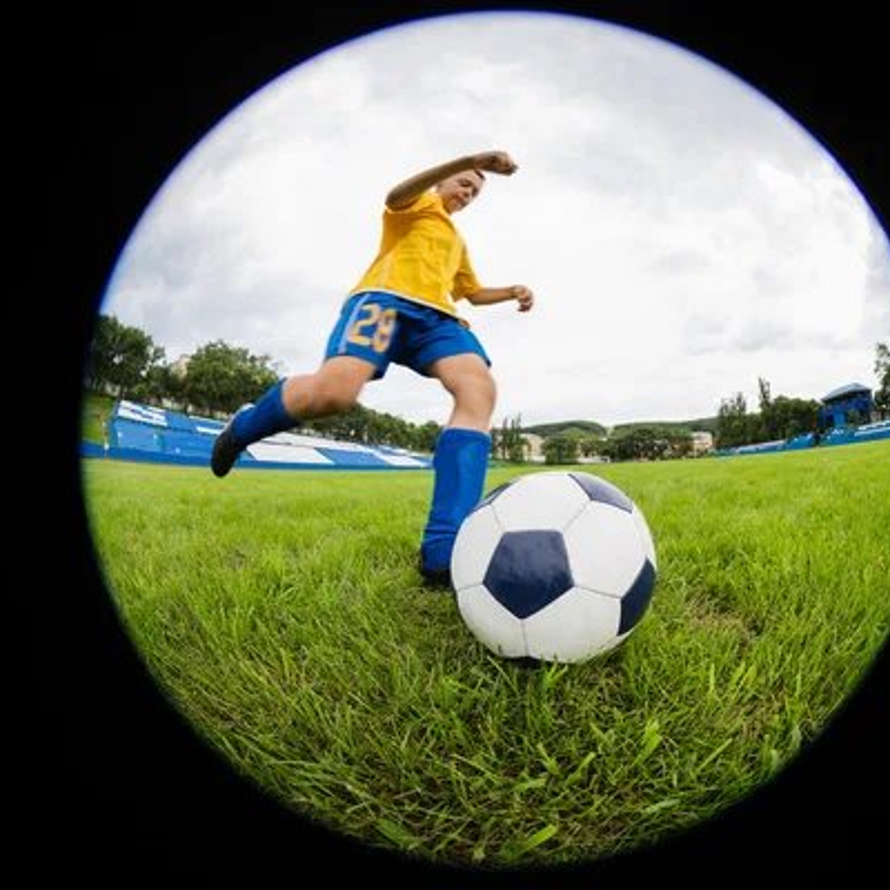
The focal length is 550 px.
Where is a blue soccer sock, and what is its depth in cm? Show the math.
Position in the image: (452, 490)
Edges: (432, 570), (470, 430)
Span in pixels = √((470 − 432)² + (570 − 430)²) = 145 px
Actual span ≈ 37.7 cm
Distance from the camera = focal length × actual span ÷ span in pixels = 550 × 37.7 ÷ 145 = 143.0 cm
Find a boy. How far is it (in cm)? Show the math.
Position in the image: (408, 339)
Edges: (421, 575), (452, 161)
Span in pixels = √((452 − 421)² + (575 − 161)²) = 415 px
Actual span ≈ 112.2 cm
Distance from the camera = focal length × actual span ÷ span in pixels = 550 × 112.2 ÷ 415 = 148.7 cm
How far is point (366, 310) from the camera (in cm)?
144.3
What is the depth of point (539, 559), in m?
1.033
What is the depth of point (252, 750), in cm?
90.8
